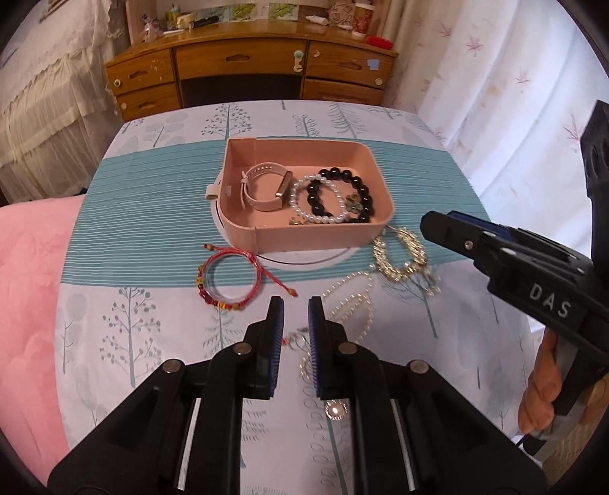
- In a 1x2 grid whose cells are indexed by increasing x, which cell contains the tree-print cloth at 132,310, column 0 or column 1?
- column 0
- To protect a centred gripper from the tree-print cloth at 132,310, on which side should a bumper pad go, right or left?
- left
